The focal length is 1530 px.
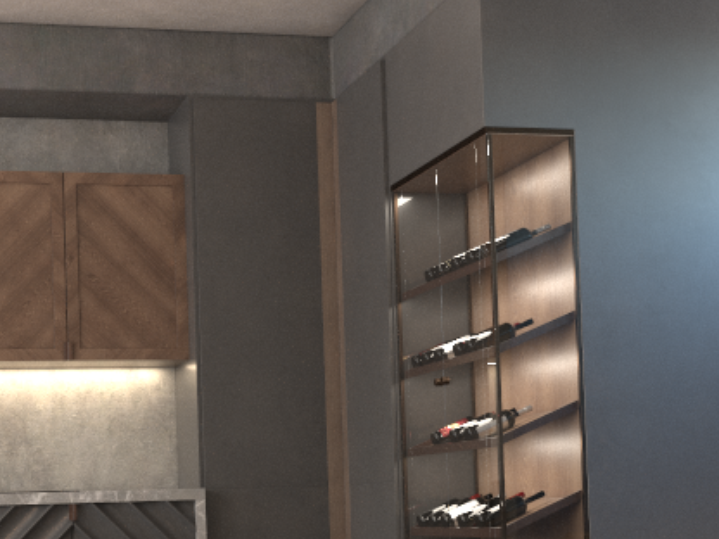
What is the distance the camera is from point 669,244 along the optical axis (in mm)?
5777

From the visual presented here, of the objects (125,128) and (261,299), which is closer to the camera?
(261,299)

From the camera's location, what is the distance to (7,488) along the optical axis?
7.00 metres

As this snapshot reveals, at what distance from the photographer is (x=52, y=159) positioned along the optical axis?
24.0 feet

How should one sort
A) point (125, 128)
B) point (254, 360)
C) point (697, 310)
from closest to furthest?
1. point (697, 310)
2. point (254, 360)
3. point (125, 128)

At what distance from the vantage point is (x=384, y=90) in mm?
6617

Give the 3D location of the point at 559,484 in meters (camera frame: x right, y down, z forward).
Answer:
(0.71, 0.77, 5.49)

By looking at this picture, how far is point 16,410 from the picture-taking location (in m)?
7.08

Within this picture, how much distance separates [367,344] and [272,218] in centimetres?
80

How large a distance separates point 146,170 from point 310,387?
1.38 meters

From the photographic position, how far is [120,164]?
292 inches

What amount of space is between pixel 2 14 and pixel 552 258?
275 centimetres

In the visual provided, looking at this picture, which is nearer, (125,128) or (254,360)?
(254,360)

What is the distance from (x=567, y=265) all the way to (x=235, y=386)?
1905mm

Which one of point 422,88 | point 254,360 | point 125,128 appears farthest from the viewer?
point 125,128

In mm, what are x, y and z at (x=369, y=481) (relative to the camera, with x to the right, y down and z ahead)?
(43, 927, 6670)

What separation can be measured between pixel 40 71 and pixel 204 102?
0.76 metres

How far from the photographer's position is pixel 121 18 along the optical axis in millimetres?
6908

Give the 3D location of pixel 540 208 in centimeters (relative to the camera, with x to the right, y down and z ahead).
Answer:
(64, -21, 564)

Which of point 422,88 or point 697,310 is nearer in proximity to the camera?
point 697,310

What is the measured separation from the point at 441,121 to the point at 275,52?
4.91ft

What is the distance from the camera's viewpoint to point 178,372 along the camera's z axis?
7.25m

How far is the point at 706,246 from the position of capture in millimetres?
5823
